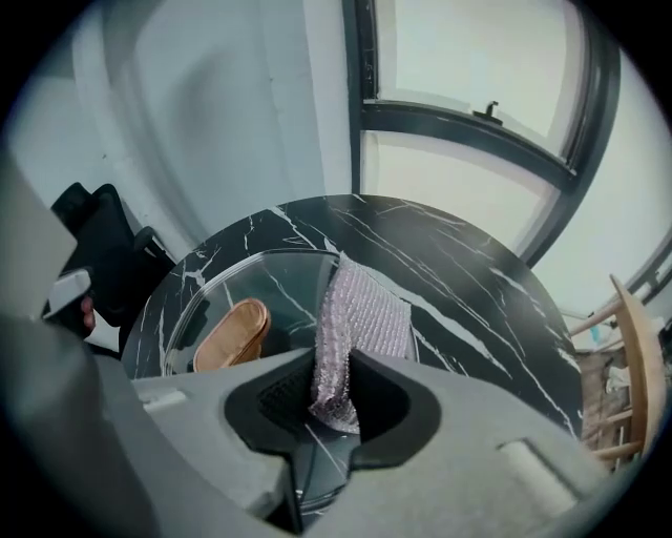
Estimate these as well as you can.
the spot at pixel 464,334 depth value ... 5.8 inches
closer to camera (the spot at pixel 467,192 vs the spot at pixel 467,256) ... the spot at pixel 467,256
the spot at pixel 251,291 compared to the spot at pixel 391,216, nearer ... the spot at pixel 251,291
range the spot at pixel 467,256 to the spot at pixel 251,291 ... 13.5 inches
